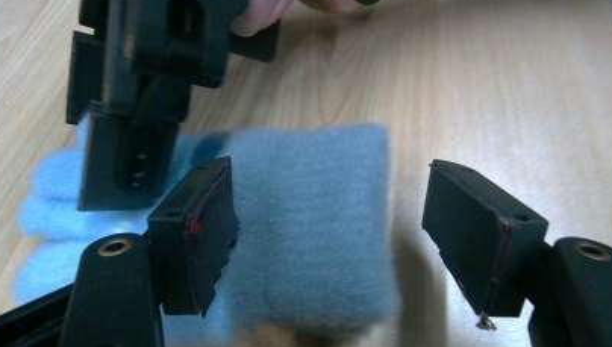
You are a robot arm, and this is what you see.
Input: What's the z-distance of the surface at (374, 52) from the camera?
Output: 16.4 cm
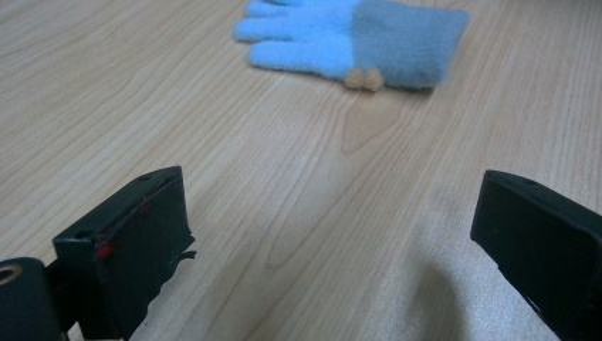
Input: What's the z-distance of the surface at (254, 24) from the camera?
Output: 18.5 cm
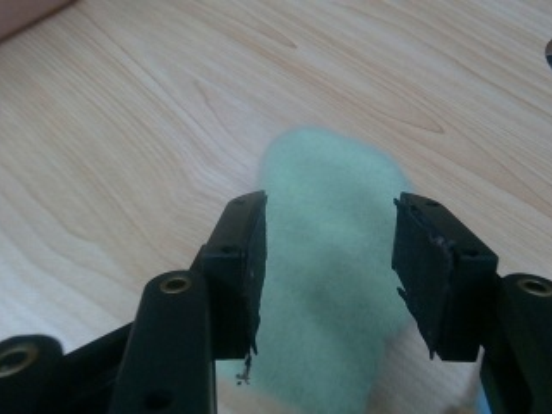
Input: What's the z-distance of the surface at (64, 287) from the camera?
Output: 16.1 cm
